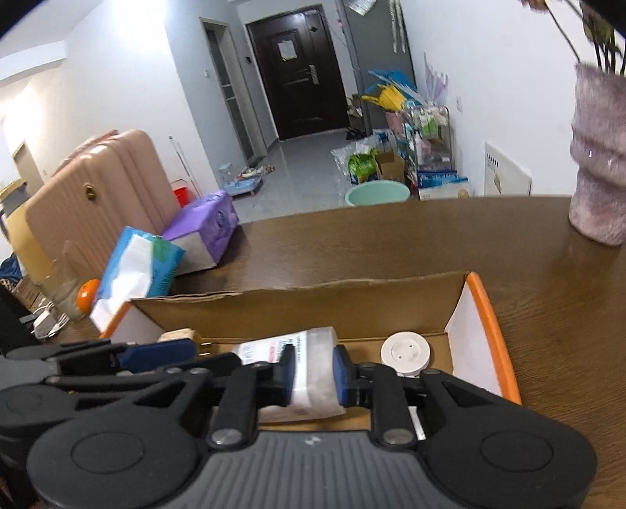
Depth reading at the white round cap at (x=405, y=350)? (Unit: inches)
It's 8.6 in away.
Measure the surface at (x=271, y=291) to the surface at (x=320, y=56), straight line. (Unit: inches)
It's about 176.7 in.
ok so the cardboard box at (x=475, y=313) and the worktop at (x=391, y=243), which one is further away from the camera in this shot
The worktop, by depth.
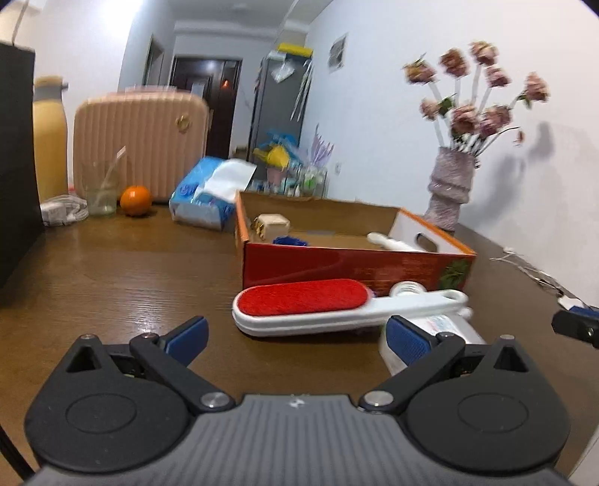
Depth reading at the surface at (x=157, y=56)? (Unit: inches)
It's 114.7 in away.
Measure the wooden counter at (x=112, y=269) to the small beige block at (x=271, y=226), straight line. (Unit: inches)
It's about 9.8 in.
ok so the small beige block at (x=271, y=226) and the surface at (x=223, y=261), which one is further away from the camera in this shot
The small beige block at (x=271, y=226), by depth.
